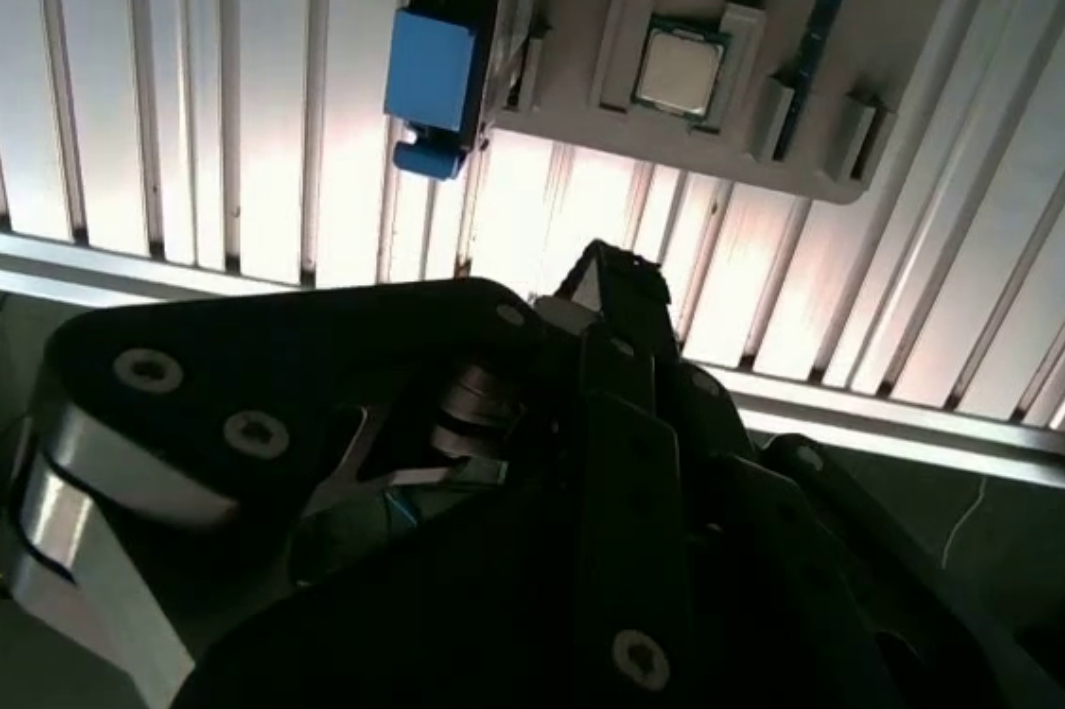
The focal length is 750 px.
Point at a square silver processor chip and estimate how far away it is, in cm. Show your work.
Position in the image: (680, 67)
Opposite edges: (669, 110), (688, 33)
Apparent span = √((688 - 669)² + (110 - 33)²) = 79 px
Physical span ≈ 3.2 cm
Depth = focal length × physical span / apparent span = 750 × 3.2 / 79 = 30.4 cm
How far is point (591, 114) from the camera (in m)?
0.341
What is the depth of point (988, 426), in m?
0.425
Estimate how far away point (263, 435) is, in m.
0.075
